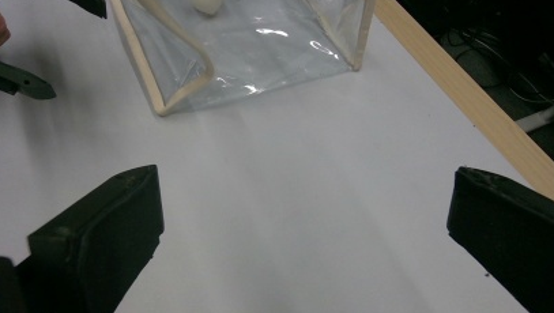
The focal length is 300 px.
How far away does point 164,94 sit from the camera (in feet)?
0.990

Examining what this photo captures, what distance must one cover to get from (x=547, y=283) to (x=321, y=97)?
0.954 ft

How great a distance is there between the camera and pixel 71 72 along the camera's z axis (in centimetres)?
29.9

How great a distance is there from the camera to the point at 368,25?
32.5 cm

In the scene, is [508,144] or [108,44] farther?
[508,144]

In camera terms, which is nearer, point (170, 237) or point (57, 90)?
point (170, 237)

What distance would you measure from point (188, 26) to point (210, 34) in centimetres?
2.9

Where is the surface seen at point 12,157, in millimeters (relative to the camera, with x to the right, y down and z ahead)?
(-221, 1, 248)

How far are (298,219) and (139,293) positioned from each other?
13.4 cm

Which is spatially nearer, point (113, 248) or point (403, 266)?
point (113, 248)

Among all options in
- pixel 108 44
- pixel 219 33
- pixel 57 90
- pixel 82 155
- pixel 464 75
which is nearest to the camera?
pixel 82 155

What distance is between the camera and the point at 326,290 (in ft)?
0.763

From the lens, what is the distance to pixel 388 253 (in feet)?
0.840

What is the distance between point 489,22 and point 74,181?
198.9cm

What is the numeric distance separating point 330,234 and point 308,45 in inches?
9.53

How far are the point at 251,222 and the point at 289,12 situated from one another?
0.299 m

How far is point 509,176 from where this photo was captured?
321mm

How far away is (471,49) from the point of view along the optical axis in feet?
4.838

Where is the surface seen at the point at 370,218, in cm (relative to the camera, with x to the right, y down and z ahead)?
(8.6, 5.7, 27.0)

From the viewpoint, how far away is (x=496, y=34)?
1497mm

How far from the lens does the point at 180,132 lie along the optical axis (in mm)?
284

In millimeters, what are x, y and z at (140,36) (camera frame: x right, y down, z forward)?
(-155, -137, 338)

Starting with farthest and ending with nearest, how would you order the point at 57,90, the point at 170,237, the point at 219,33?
the point at 219,33 → the point at 57,90 → the point at 170,237
